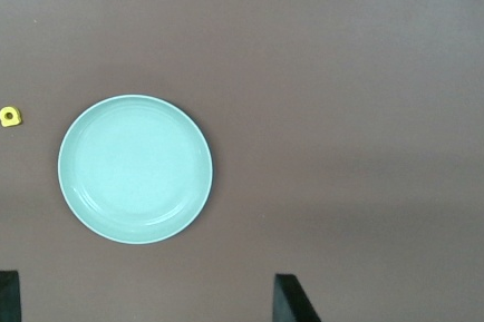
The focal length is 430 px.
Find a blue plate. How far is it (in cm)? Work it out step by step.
Pixel: (135, 166)
Edge pixels: (58, 169), (212, 169)
Apparent span = 212 − 58 = 154 px
Real span ≈ 19.9 cm
Depth = focal length × real span / apparent span = 430 × 19.9 / 154 = 55.6 cm
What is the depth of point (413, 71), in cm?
54.3
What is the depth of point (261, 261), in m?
0.595
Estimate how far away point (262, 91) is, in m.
0.554
